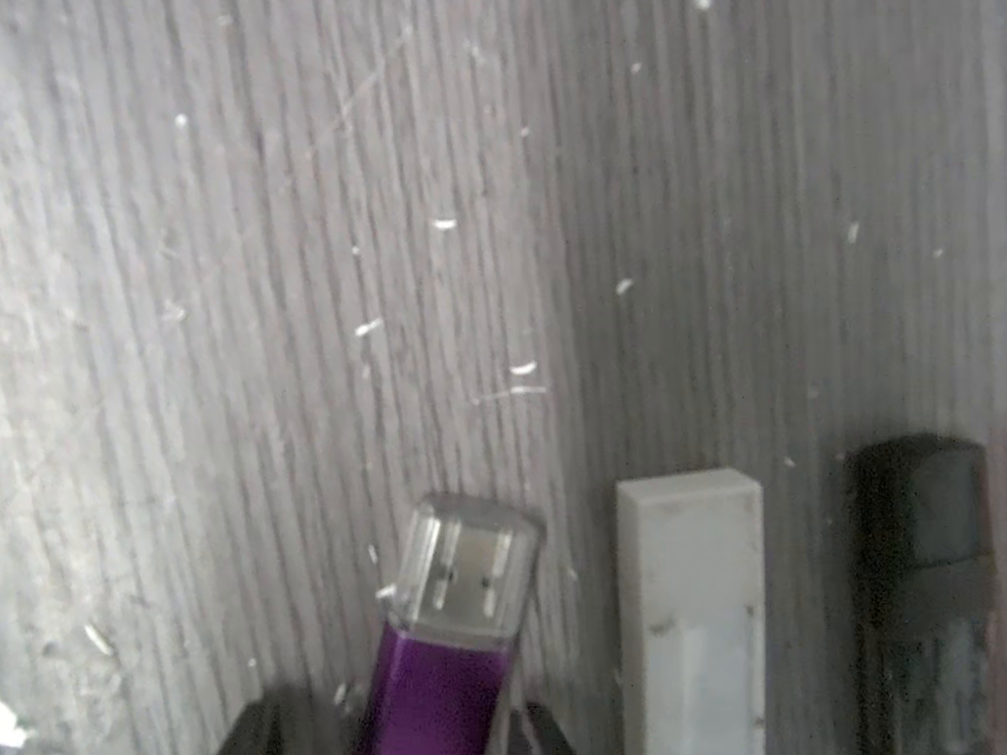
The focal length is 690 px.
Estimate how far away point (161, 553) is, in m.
0.090
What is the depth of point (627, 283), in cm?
9.2
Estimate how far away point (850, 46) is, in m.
0.091
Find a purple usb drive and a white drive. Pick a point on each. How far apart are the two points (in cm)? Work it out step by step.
Purple usb drive: at (424, 744), depth ≈ 9.1 cm
White drive: at (697, 679), depth ≈ 9.3 cm
Gap in the image plane ≈ 3.8 cm
Depth gap = 9.3 − 9.1 = 0.2 cm
Distance = √(gap in the image plane² + depth gap²) = √(3.8² + 0.2²) = 3.8 cm
